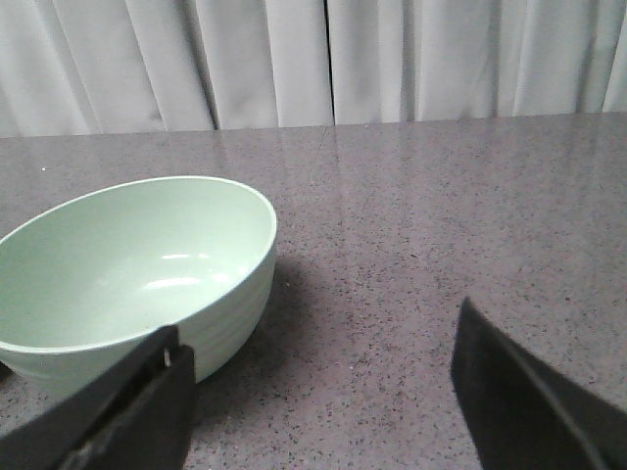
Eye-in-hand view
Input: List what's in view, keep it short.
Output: Bowl, speckled surface, pale panelled backdrop, two dark gripper fingers.
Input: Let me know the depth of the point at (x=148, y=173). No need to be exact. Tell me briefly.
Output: Estimated at 665 millimeters.
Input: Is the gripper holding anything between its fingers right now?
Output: No, there's nothing between the gripper fingers.
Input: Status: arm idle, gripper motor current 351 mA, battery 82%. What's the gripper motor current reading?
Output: The gripper motor current is 351 mA.
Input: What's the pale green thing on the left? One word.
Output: Bowl
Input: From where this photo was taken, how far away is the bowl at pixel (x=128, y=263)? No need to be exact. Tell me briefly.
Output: 410 millimeters.
